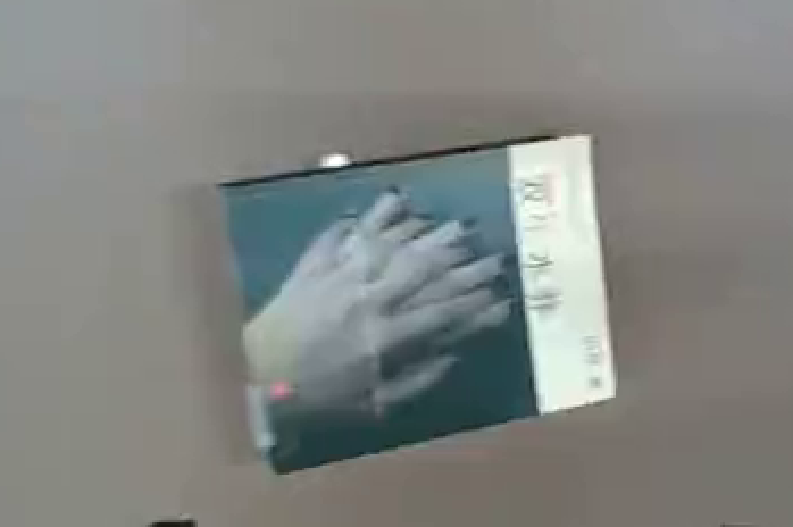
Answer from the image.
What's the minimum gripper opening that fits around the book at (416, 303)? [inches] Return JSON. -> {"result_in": 8.2}
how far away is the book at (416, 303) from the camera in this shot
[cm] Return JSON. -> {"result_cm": 50.0}
